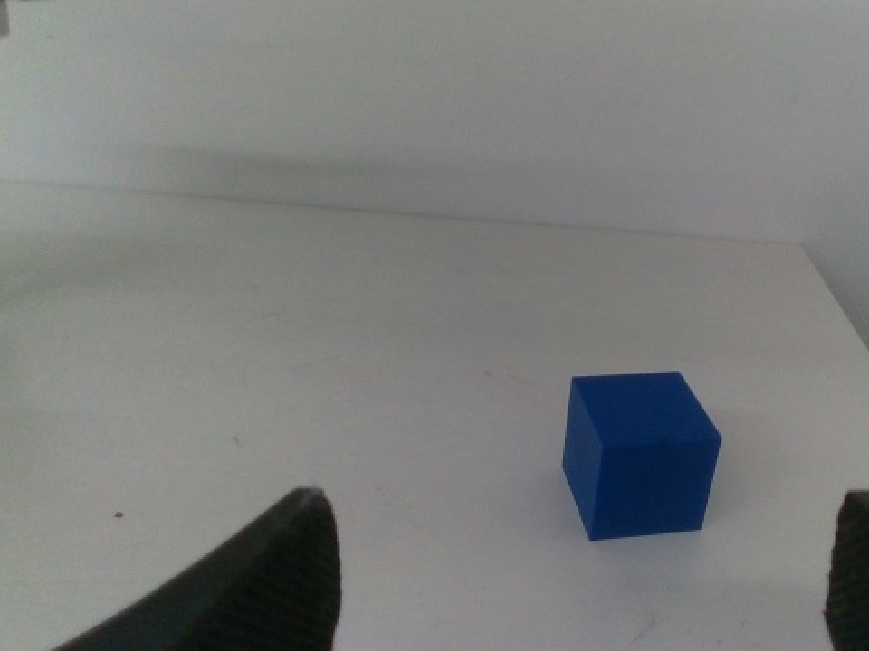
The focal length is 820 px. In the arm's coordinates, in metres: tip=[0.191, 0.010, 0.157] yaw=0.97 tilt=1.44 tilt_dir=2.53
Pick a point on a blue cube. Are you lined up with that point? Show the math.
Blue cube: pixel (641, 454)
Going straight down, the gripper lands: below the image
Offset right in the image ≈ 0.042 m
Offset up in the image ≈ 0.173 m
Image right, in the arm's axes = (cos(yaw), sin(yaw)) = (cos(0.97), sin(0.97)) = (0.565, 0.825)
Image up, in the arm's axes = (-sin(yaw), cos(yaw)) = (-0.825, 0.565)
Move = offset right · image right + offset up · image up = 0.042 · (0.565, 0.825) + 0.173 · (-0.825, 0.565) = (-0.119, 0.132) m
Goal = tip + move = (0.191, 0.010) + (-0.119, 0.132) = (0.072, 0.142) m
Distance to move = √((-0.119)² + 0.132²) = 0.178 m
Lined up (within 0.02 m)? 0.178 ≥ 0.02, so no
